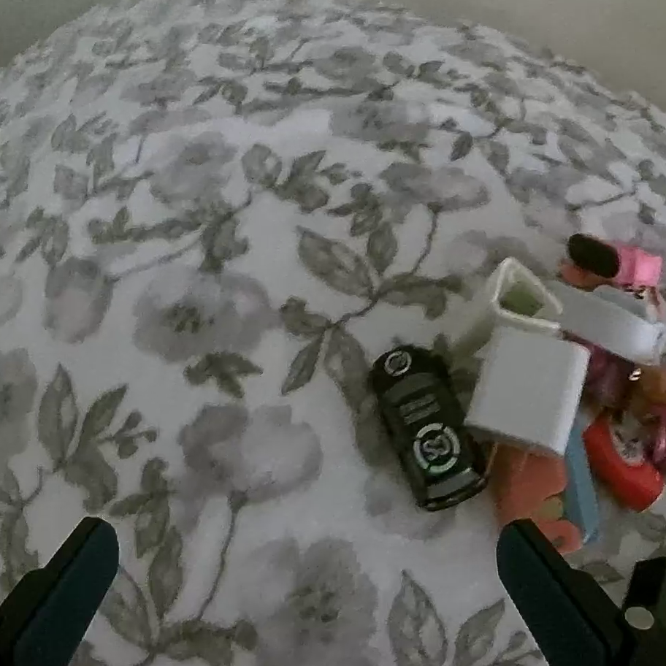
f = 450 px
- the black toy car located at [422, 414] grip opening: 3.2 cm
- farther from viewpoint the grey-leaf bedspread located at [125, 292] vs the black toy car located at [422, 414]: the grey-leaf bedspread
